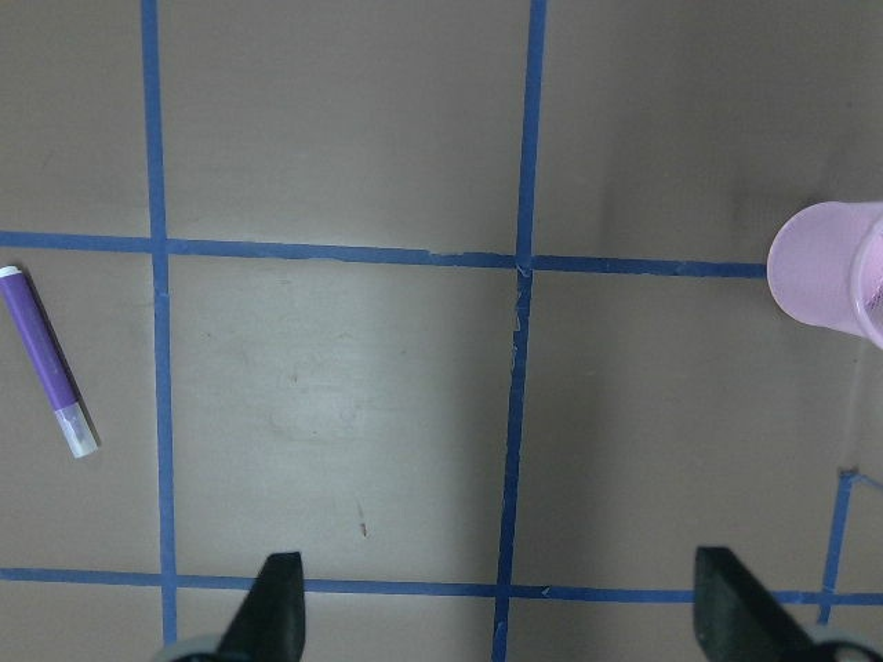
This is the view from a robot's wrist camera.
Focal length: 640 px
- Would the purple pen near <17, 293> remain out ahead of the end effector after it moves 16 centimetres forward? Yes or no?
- yes
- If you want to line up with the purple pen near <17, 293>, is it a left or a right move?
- Left, no doubt.
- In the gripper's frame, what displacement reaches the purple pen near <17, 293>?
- Shift 29.2 centimetres to the left, 5.5 centimetres up and 25.9 centimetres forward.
